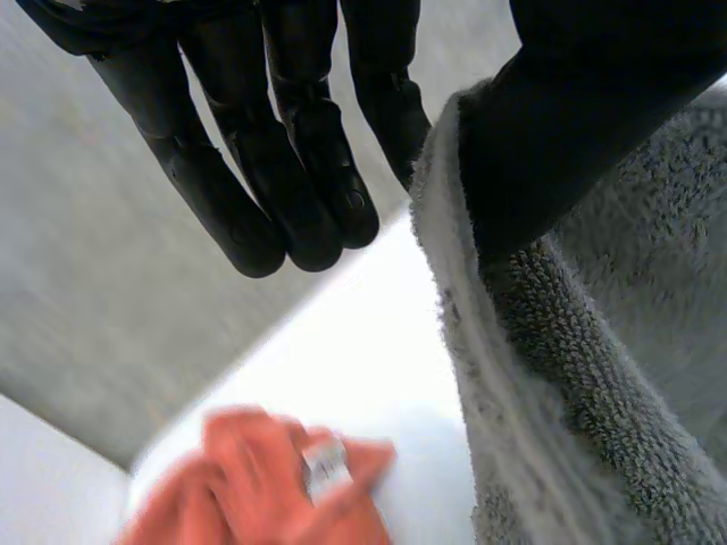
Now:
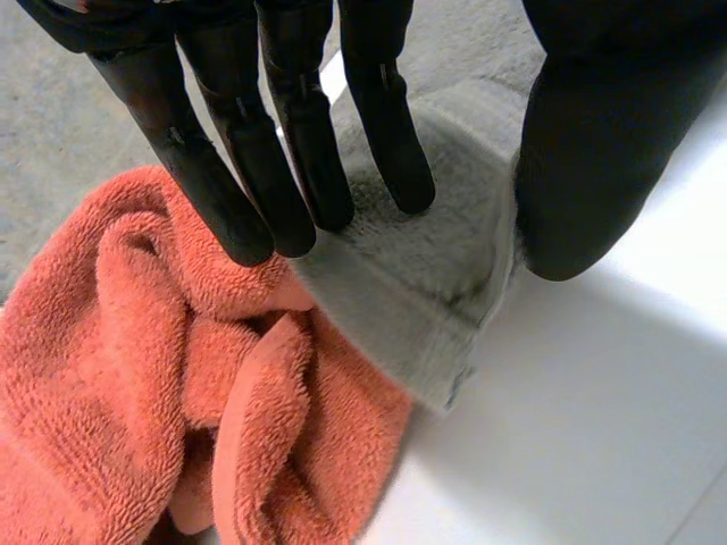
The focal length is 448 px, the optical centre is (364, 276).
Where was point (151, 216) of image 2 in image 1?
[219, 480]
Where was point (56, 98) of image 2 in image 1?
[139, 285]
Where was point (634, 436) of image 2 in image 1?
out of view
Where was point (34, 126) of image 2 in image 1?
[119, 302]
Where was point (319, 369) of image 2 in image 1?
out of view
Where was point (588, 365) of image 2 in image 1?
out of view
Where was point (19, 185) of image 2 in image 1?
[97, 341]
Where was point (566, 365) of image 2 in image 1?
out of view
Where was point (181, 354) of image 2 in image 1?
out of view
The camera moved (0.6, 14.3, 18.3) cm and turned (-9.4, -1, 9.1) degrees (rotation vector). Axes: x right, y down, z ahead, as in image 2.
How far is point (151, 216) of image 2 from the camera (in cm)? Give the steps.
Match in image 1: (219, 480)
Lens distortion: small
Without the rotation = (219, 480) rotated by (9.4, 1, -9.1) degrees = (262, 414)
Shift in y = 414 - 216 = 198 px
Pixels from centre = 414 - 276 = 138 px
Depth = (focal length * move down - pixels from centre * move ahead) / shift = (448 * 14.3 - 138 * 18.3) / 198 = (6406.4 - 2525.4) / 198 = 3881 / 198 = 19.6 cm
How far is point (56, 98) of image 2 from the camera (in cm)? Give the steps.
Match in image 1: (139, 285)
Lens distortion: small
Without the rotation = (139, 285) rotated by (9.4, 1, -9.1) degrees = (146, 247)
Shift in y = 247 - 98 = 149 px
Pixels from centre = 247 - 276 = -29 px
Depth = (focal length * move down - pixels from centre * move ahead) / shift = (448 * 14.3 - (-29) * 18.3) / 149 = (6406.4 - (-530.7)) / 149 = 6937.1 / 149 = 46.6 cm
